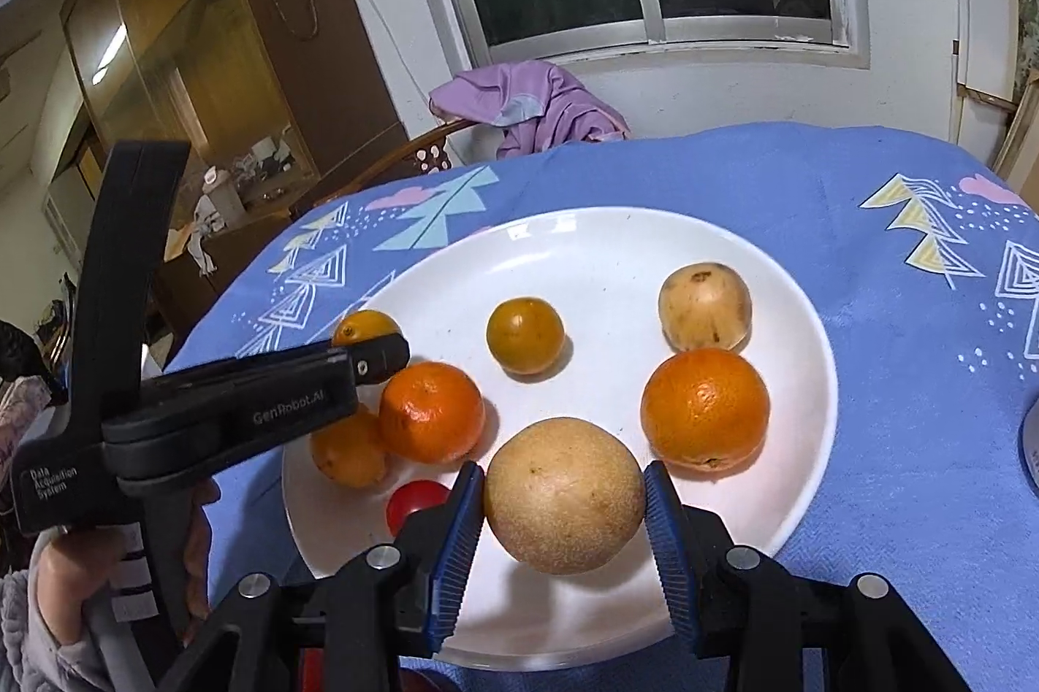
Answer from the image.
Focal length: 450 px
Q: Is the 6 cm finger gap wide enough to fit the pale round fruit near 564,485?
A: Yes
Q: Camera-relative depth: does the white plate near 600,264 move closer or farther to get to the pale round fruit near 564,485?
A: Closer
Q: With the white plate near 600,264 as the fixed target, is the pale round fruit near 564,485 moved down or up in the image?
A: Up
